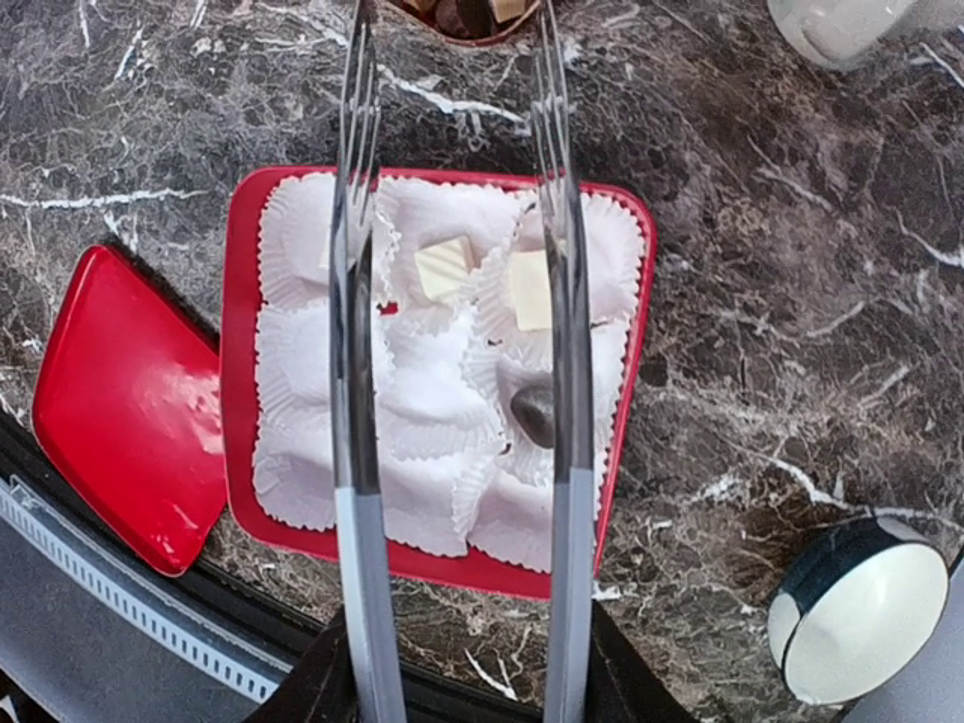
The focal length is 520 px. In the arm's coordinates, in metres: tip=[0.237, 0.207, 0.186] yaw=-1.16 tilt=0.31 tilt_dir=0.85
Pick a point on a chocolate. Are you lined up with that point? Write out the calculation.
Chocolate: at (533, 407)
Going straight down, the gripper lands at: (514, 417)
Offset right in the image ≈ 0.009 m
Offset up in the image ≈ 0.005 m
Image right, in the arm's axes = (cos(yaw), sin(yaw)) = (cos(-1.16), sin(-1.16)) = (0.399, -0.917)
Image up, in the arm's axes = (-sin(yaw), cos(yaw)) = (0.917, 0.399)
Move = offset right × image right + offset up × image up = 0.009 × (0.399, -0.917) + 0.005 × (0.917, 0.399) = (0.008, -0.006) m
Target = tip + move = (0.237, 0.207) + (0.008, -0.006) = (0.245, 0.201) m
Length of the move = √(0.008² + (-0.006)²) = 0.010 m
Lined up (within 0.02 m)? 0.010 < 0.02, so yes
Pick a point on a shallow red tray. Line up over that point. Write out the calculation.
Shallow red tray: at (125, 399)
Going straight down, the gripper lands at: (514, 417)
Offset right in the image ≈ -0.265 m
Offset up in the image ≈ -0.007 m, after correcting for the viewing angle (in raw pixels, the point is above the landing spot)
Image right, in the arm's axes = (cos(yaw), sin(yaw)) = (cos(-1.16), sin(-1.16)) = (0.399, -0.917)
Image up, in the arm's axes = (-sin(yaw), cos(yaw)) = (0.917, 0.399)
Move = offset right × image right + offset up × image up = -0.265 × (0.399, -0.917) + (-0.007) × (0.917, 0.399) = (-0.112, 0.240) m
Target = tip + move = (0.237, 0.207) + (-0.112, 0.240) = (0.125, 0.447) m
Length of the move = √((-0.112)² + 0.240²) = 0.265 m
Lined up already (within 0.02 m)? 0.265 ≥ 0.02, so no
